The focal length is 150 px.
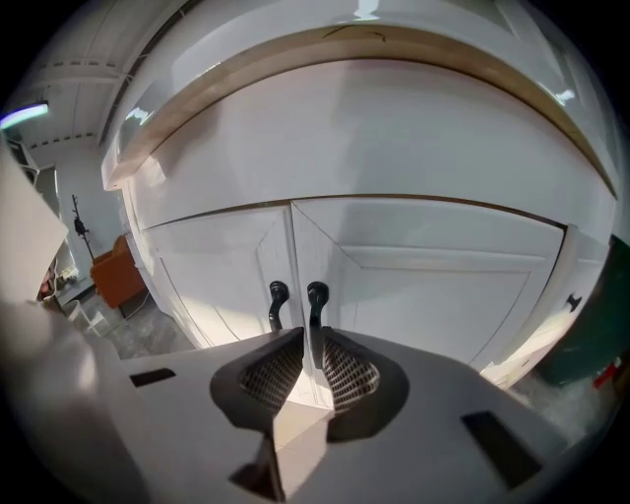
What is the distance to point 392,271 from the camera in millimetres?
91

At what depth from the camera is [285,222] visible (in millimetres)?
94

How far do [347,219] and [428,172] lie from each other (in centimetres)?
5.2

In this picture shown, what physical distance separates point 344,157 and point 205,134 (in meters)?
0.104

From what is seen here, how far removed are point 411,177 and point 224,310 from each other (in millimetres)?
220

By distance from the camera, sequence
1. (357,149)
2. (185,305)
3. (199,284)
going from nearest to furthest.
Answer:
1. (357,149)
2. (199,284)
3. (185,305)

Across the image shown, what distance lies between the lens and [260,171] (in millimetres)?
83

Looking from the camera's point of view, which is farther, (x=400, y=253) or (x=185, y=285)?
(x=185, y=285)

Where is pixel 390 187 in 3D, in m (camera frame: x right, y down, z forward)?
(0.040, -0.035, 0.071)

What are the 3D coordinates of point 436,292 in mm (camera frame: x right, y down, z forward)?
(88, 29, 89)

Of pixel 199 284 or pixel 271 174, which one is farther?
pixel 199 284

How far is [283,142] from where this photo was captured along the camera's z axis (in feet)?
0.239

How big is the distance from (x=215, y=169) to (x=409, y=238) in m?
0.140

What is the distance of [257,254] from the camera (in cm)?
11.1

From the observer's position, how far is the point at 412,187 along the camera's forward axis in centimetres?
6.8

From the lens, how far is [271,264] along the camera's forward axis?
11.1 cm

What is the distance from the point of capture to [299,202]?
0.285 feet
